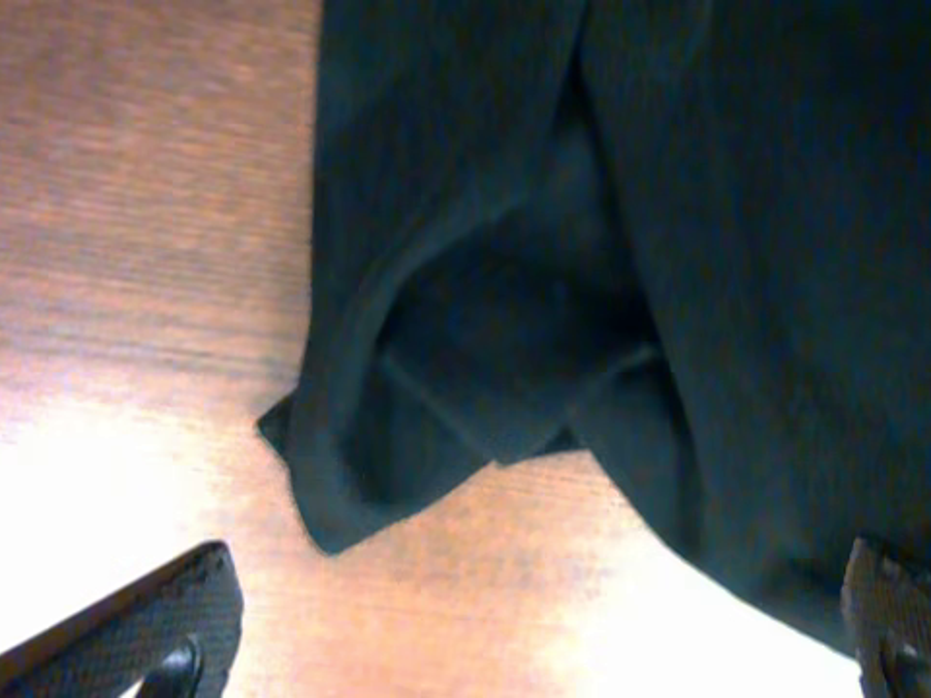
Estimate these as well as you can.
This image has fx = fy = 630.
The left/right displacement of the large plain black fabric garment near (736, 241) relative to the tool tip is 2.1in right.
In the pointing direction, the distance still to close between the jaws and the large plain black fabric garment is 3.9in.
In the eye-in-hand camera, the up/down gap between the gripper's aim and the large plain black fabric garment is 0.9in up.
